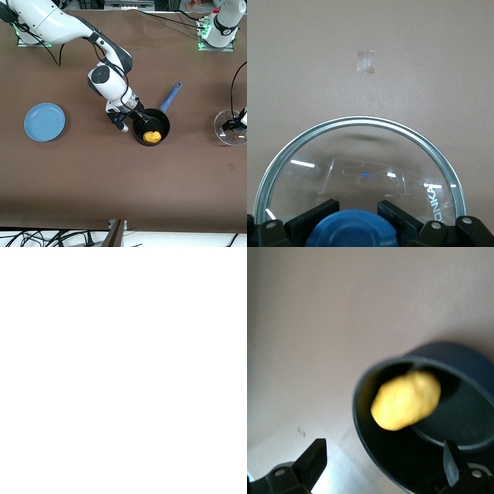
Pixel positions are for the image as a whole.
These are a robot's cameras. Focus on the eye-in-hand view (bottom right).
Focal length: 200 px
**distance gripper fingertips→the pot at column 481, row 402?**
That's about 12.9 cm.

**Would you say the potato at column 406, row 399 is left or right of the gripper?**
Should be right.

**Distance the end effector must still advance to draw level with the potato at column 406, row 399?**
Close to 4.9 cm.

